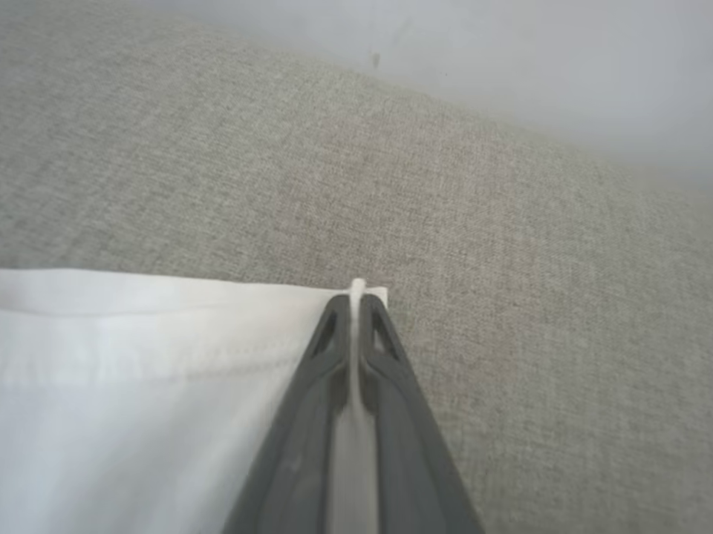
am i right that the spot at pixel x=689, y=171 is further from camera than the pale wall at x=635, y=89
yes
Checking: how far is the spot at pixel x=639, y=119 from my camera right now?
About 24.1 cm from the camera.
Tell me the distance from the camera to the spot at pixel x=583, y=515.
8.9 cm.
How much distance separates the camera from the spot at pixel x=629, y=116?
I'd estimate 24.2 cm.
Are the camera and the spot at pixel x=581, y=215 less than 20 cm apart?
yes
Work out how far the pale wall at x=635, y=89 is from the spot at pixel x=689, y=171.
Roughly 9.1 cm.
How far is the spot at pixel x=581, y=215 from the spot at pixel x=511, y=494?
Around 9.9 cm, point to point.
